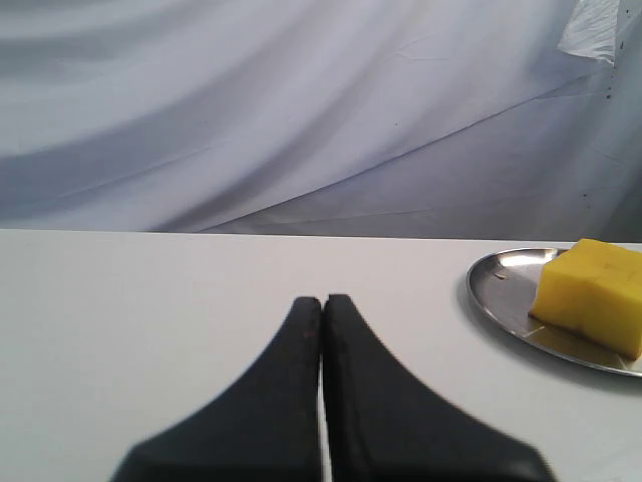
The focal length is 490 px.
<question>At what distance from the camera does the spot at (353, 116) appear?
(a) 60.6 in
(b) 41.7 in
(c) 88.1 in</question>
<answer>b</answer>
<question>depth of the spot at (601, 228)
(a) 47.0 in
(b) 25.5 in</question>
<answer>a</answer>
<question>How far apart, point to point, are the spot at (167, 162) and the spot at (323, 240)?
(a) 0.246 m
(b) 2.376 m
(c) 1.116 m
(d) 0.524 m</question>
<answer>d</answer>
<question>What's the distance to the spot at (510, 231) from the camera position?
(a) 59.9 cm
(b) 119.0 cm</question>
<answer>b</answer>
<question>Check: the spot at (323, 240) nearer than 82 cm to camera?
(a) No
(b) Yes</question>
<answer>b</answer>
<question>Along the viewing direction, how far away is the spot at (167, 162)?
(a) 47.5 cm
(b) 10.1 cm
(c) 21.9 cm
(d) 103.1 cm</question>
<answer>d</answer>
